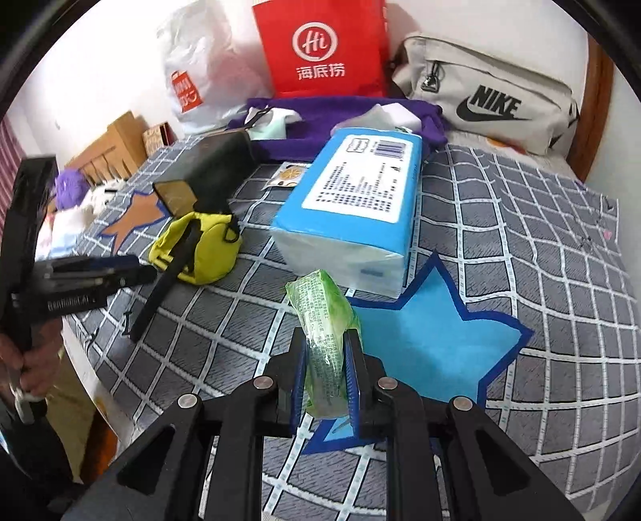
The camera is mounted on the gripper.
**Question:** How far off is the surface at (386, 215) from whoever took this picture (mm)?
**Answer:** 146 mm

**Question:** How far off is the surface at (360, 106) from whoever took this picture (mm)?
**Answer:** 370 mm

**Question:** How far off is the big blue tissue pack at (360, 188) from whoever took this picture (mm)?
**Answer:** 163 mm

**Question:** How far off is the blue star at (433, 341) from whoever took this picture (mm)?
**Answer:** 149 mm

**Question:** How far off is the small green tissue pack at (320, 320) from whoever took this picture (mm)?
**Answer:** 116 mm

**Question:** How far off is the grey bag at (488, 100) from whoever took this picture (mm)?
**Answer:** 262 mm

